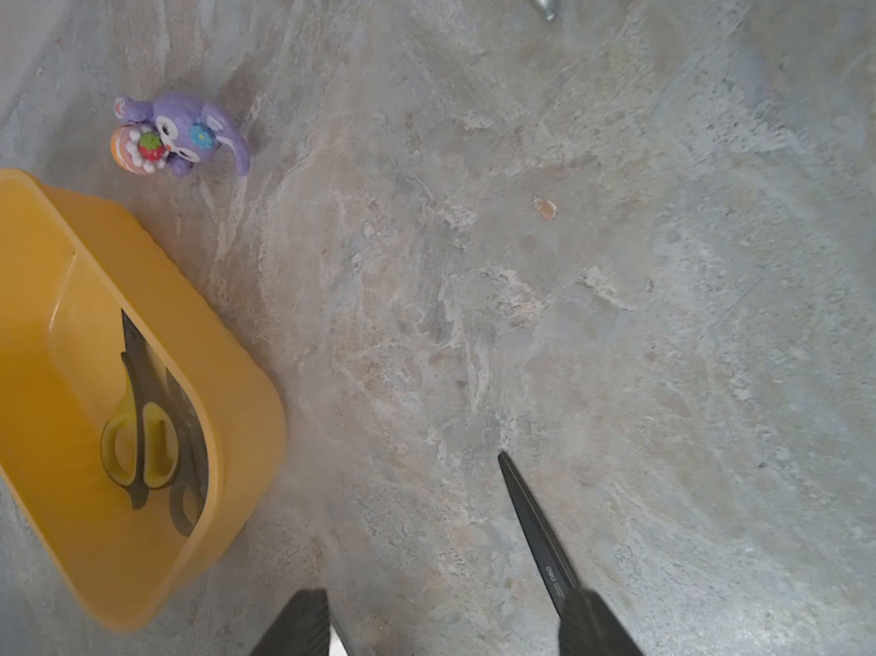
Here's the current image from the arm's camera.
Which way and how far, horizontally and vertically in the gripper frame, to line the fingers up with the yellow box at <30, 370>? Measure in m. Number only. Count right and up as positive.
[-0.304, -0.112]
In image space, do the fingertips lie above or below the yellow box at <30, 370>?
below
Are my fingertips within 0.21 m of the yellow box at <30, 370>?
no
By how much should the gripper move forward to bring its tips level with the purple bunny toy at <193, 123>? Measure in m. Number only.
0.234
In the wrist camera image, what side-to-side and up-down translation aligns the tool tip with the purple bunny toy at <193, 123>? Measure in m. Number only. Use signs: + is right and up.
[-0.140, +0.051]
